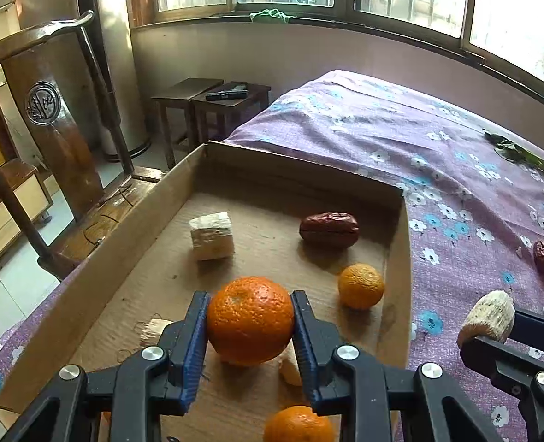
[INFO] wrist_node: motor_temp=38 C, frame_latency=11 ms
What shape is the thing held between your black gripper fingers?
It is round, like a slightly flattened ball.
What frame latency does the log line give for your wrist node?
The log line gives a frame latency of 11 ms.
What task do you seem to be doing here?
I seem to be moving small food items into or out of an open box on the table.
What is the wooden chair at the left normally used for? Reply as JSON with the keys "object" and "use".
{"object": "wooden chair", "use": "sitting on"}
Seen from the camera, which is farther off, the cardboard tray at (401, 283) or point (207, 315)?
cardboard tray at (401, 283)
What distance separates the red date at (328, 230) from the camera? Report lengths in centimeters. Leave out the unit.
22.3
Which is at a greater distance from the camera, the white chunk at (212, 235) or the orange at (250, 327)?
white chunk
